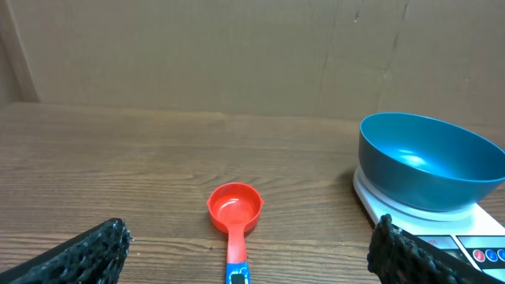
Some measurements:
Q: If the hand sits mid-frame, which side of it, left or right, has less room to spare because of the scale at (461, 231)?
A: right
Q: In photo terms, if a rope tied to the scale at (461, 231) is pulled rightwards, does the scale at (461, 231) move toward the centre or away from the centre?
A: away from the centre
Q: Would a gripper starting at the right edge of the image have less or more risk of hitting the blue bowl at (434, 166) than one at the left edge?
A: more
